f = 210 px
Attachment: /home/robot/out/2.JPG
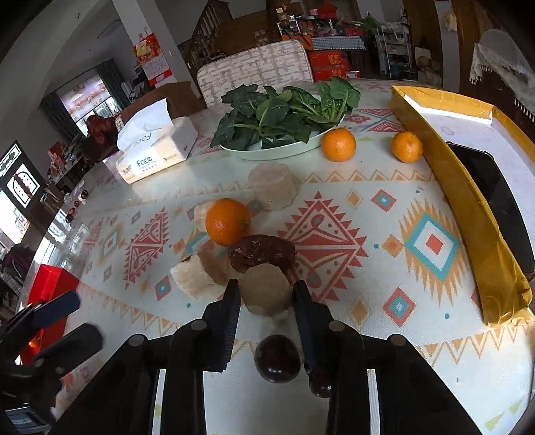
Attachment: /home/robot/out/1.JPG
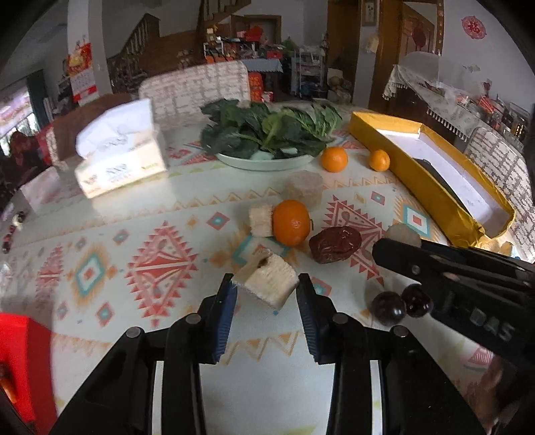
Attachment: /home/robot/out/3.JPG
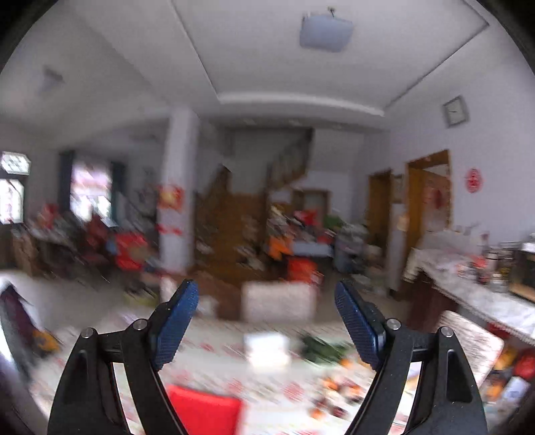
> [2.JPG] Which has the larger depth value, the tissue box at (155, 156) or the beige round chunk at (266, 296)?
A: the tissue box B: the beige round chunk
A
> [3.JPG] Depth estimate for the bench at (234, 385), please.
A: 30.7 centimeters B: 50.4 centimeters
B
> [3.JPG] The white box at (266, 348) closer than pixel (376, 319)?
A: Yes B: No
B
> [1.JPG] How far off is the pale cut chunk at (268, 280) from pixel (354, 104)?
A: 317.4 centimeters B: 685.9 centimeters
A
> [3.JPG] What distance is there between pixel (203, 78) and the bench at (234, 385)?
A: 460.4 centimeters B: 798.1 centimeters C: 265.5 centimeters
C
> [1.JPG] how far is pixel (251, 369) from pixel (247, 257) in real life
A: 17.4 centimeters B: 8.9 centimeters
B
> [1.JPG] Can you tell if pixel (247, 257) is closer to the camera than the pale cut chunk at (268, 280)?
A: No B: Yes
A
